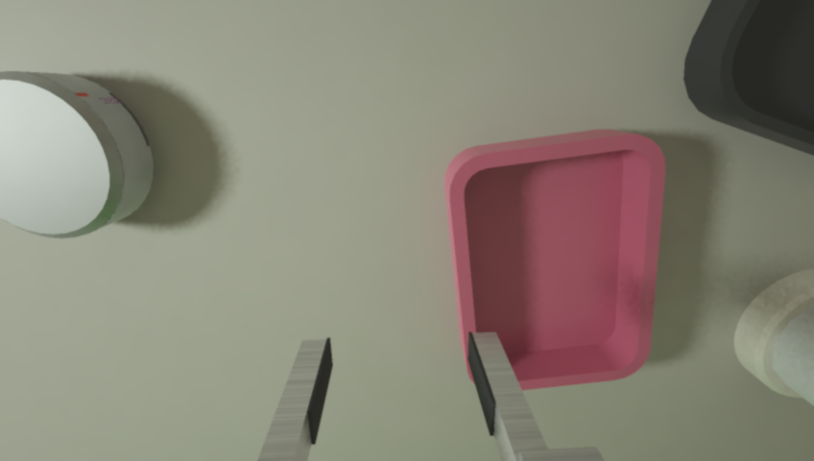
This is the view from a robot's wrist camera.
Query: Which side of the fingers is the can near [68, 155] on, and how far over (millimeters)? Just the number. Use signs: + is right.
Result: -163
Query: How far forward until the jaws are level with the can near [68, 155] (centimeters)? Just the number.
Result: 7.7
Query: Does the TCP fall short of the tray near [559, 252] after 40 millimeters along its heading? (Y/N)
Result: Y.
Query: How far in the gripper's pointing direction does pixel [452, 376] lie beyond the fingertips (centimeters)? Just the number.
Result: 10.8
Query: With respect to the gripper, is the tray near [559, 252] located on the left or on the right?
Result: right
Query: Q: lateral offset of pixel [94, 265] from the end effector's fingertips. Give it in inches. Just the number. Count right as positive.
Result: -7.7
